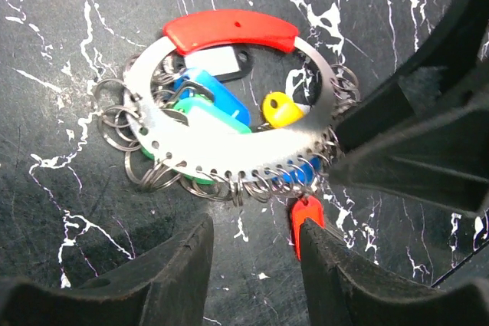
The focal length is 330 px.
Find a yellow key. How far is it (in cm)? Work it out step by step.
Location: (280, 110)
Opposite edges: (265, 96), (292, 123)
Apparent size = sqrt((292 - 265)^2 + (123 - 96)^2) = 38 px
Real size: about 2.2 cm
Distance from the camera = focal length * real size / apparent size = 330 * 2.2 / 38 = 19.1 cm
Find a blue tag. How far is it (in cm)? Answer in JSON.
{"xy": [226, 102], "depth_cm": 18.0}
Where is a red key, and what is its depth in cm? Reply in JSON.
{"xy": [307, 208], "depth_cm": 21.5}
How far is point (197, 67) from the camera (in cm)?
17.2
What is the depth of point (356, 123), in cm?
20.9
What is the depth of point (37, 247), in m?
0.151
